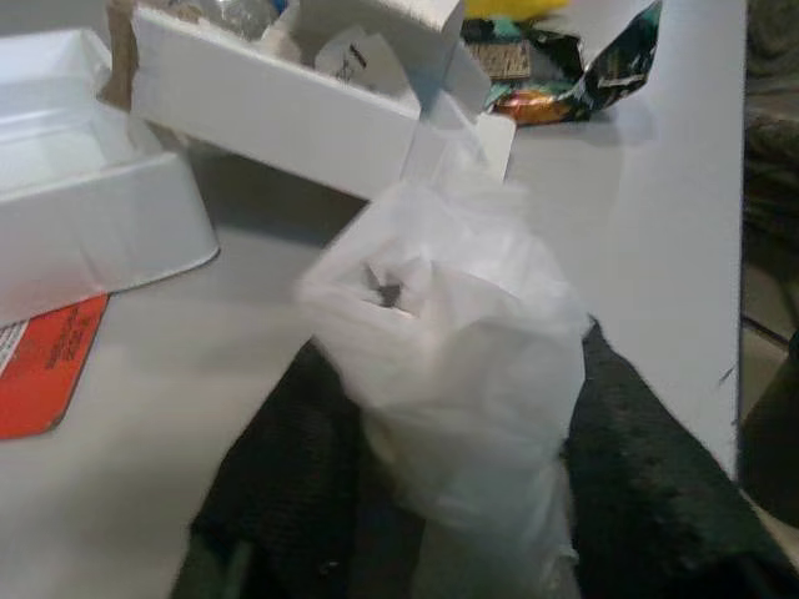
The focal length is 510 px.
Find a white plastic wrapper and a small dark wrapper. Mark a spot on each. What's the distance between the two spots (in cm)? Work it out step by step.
White plastic wrapper: pixel (447, 317), depth ≈ 6.7 cm
Small dark wrapper: pixel (544, 87), depth ≈ 19.5 cm
Offset in the image plane ≈ 9.7 cm
Depth offset = 19.5 − 6.7 = 12.8 cm
Distance = √(offset in the image plane² + depth offset²) = √(9.7² + 12.8²) = 16.1 cm
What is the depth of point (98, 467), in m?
0.106
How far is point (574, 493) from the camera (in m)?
0.063
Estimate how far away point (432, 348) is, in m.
0.065
